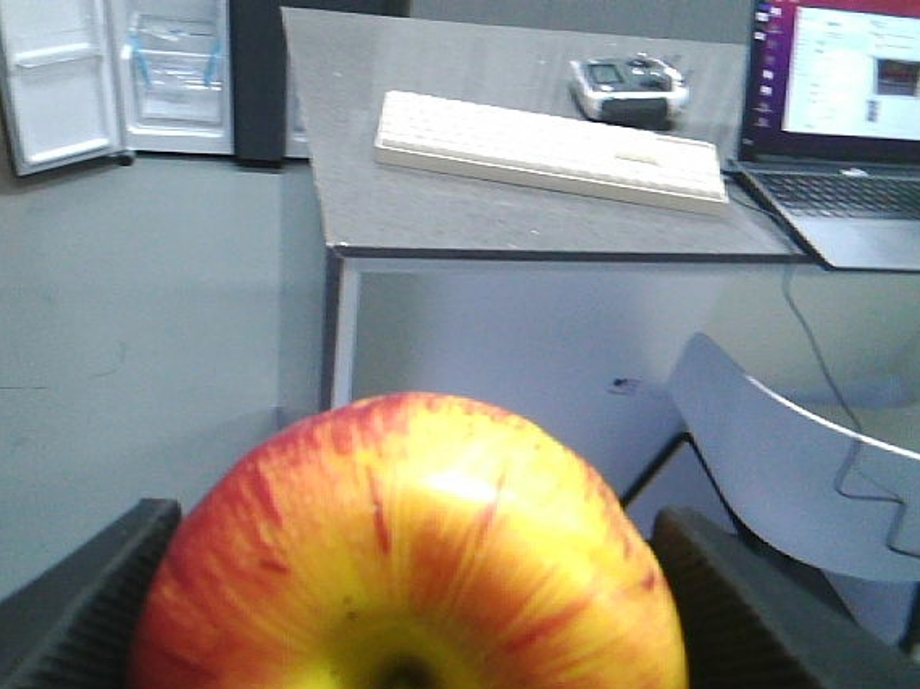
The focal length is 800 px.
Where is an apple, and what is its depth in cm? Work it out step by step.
Pixel: (423, 567)
Endpoints: (154, 583), (665, 583)
Size in pixels = 665 - 154 = 511 px
Real size ≈ 6.3 cm
Depth = focal length * real size / size in pixels = 800 * 6.3 / 511 = 9.9 cm
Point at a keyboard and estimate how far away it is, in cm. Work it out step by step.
Pixel: (552, 147)
Endpoints: (379, 125), (721, 181)
Size in pixels = sqrt((721 - 379)^2 + (181 - 125)^2) = 347 px
Real size ≈ 42.8 cm
Depth = focal length * real size / size in pixels = 800 * 42.8 / 347 = 98.7 cm
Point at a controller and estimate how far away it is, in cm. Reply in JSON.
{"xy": [628, 84], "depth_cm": 117.6}
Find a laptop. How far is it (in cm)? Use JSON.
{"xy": [851, 115], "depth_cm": 105.9}
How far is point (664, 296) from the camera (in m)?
1.288
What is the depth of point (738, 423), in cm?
113.3
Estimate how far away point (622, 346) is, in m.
1.383
